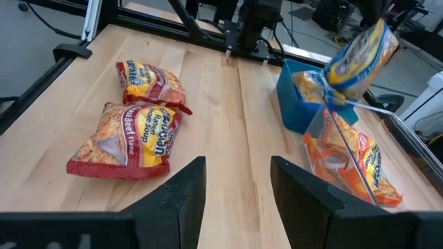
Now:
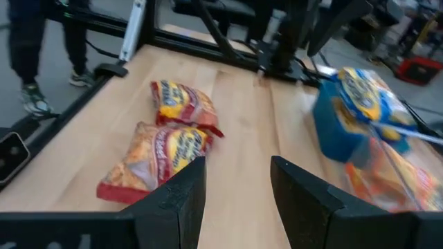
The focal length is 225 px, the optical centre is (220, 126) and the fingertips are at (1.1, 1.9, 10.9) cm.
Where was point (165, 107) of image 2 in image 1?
[132, 86]
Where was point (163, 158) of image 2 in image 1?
[131, 134]
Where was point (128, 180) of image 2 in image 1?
[98, 156]
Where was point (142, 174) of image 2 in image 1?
[112, 150]
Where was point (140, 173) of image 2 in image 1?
[110, 149]
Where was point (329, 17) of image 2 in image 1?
out of view
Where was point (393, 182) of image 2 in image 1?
[339, 147]
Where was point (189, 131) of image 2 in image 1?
[157, 109]
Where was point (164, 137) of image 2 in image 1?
[132, 115]
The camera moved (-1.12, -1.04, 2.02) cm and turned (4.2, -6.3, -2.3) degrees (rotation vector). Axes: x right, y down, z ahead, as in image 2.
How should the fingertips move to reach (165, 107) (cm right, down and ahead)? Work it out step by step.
In image 1: (132, 86)
Lens distortion: small
Without the rotation = (132, 86) rotated by (-4.2, 6.3, 2.3) degrees = (161, 101)
Disparity in y = 101 − 107 = -6 px, too small to triangulate
Depth ≈ 32.7 cm
Right of the camera = (x − centre x) × depth ÷ focal length = (165 − 220) × 32.7 ÷ 225 = -8.0 cm
Down from the camera = (y − centre y) × depth ÷ focal length = (107 − 126) × 32.7 ÷ 225 = -2.8 cm
Offset = (right, down, depth) − fingertips = (-8.0, -2.8, 32.7) − (1.1, 1.9, 10.9) = (-9.1, -4.7, 21.8) cm
Between the fingers? no
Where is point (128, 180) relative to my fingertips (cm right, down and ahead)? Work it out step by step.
In image 1: (98, 156)
Lens distortion: small
Without the rotation = (98, 156) rotated by (-4.2, 6.3, 2.3) degrees = (126, 167)
Disparity in y = 167 − 180 = -13 px
Pixels from centre = 167 − 126 = 41 px
Depth = (focal length × move down − pixels from centre × move ahead) ÷ disparity = (225 × (-1.04) − 41 × 2.02) ÷ (-13) = (-234 − 82.82) ÷ (-13) = -316.82 ÷ (-13) = 24.4 cm
Right of the camera = (x − centre x) × depth ÷ focal length = (128 − 220) × 24.4 ÷ 225 = -10.0 cm
Down from the camera = (y − centre y) × depth ÷ focal length = (180 − 126) × 24.4 ÷ 225 = 5.9 cm
Offset = (right, down, depth) − fingertips = (-10.0, 5.9, 24.4) − (1.1, 1.9, 10.9) = (-11.1, 4.0, 13.5) cm
Between the fingers? no
